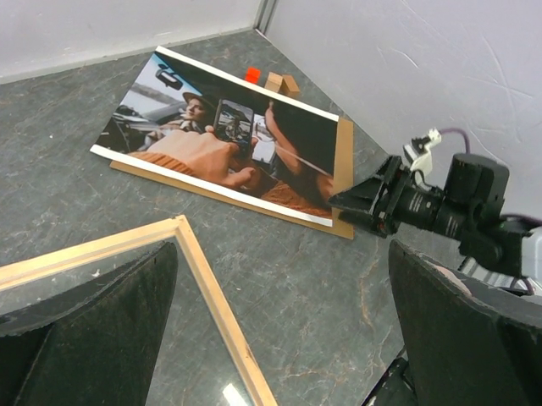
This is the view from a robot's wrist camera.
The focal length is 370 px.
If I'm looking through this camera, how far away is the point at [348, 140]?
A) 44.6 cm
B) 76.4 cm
B) 76.4 cm
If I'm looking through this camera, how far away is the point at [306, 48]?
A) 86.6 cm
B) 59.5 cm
A) 86.6 cm
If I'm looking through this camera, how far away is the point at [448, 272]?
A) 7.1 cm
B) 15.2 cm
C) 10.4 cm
C) 10.4 cm
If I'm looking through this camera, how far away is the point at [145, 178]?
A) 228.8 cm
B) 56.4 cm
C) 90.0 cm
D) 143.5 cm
B) 56.4 cm
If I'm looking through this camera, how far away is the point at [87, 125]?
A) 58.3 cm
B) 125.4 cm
A) 58.3 cm
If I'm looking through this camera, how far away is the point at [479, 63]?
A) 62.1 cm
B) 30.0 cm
A) 62.1 cm
